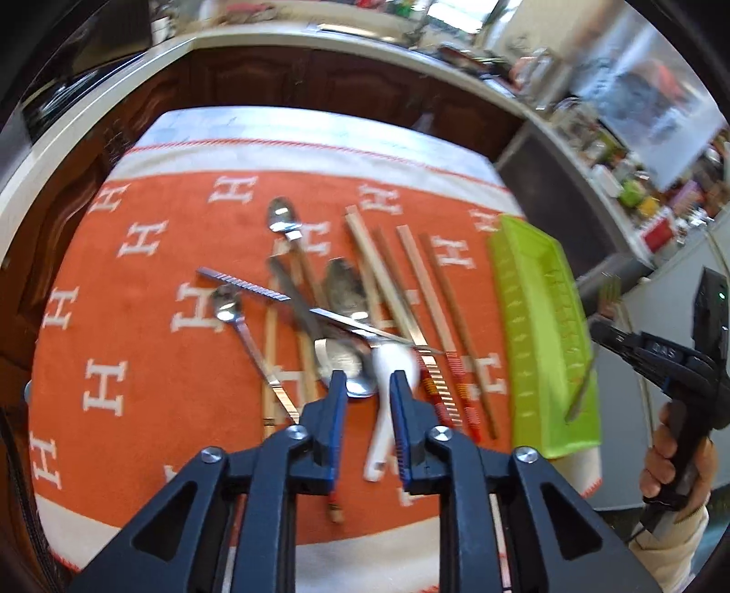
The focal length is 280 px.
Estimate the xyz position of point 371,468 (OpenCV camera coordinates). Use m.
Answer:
(0.006, 0.116, 0.182)

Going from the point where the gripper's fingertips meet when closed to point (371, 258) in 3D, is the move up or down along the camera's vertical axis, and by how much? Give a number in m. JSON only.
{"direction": "up", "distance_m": 0.084}

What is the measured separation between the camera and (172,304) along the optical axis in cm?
19.6

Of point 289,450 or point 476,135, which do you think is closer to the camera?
point 289,450

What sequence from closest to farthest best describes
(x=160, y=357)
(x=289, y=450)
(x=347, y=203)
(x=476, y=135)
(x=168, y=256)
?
(x=289, y=450)
(x=160, y=357)
(x=168, y=256)
(x=347, y=203)
(x=476, y=135)

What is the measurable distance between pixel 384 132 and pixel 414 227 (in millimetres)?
242

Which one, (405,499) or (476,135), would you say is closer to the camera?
(405,499)

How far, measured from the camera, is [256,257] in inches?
9.44

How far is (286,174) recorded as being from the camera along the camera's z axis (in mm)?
300

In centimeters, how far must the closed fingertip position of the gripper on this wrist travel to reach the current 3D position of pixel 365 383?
8.0

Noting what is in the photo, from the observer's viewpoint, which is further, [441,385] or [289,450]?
[441,385]

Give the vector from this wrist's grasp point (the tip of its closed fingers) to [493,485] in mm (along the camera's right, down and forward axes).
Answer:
(36, 14, -70)

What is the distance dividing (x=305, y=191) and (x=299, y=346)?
183mm

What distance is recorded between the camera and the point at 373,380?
0.211 meters

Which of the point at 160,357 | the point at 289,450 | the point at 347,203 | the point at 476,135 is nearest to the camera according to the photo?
the point at 289,450

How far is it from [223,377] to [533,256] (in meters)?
0.430

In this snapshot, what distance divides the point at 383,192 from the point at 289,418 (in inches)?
11.02

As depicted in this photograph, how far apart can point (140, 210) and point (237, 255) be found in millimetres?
145

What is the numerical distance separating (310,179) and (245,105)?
610 mm

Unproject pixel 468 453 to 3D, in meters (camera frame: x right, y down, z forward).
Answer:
(0.029, 0.040, 0.067)

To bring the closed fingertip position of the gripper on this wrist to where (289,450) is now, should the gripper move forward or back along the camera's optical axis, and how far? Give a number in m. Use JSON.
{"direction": "back", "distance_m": 0.063}

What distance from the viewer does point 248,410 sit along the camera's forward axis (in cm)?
18.2

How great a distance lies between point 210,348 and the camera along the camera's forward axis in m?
0.193

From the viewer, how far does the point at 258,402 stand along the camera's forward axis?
18.7 cm

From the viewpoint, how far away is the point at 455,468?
0.062 meters

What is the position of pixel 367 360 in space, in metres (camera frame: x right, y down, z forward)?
(0.003, 0.039, 0.217)

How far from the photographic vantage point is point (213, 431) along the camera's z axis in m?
0.166
